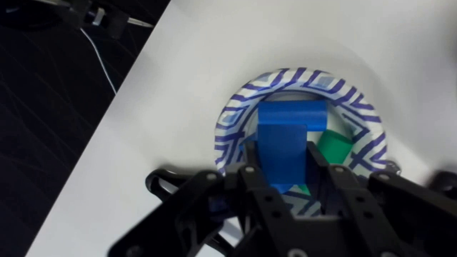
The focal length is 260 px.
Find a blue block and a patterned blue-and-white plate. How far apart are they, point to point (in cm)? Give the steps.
Blue block: pixel (304, 112), depth ≈ 17.6 cm
Patterned blue-and-white plate: pixel (299, 80), depth ≈ 21.1 cm
Gap in the image plane ≈ 2.9 cm
Depth gap = 21.1 − 17.6 = 3.5 cm
Distance = √(gap in the image plane² + depth gap²) = √(2.9² + 3.5²) = 4.5 cm
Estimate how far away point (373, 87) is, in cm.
23.8
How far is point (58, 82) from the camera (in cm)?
116.5
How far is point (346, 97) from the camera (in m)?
0.216
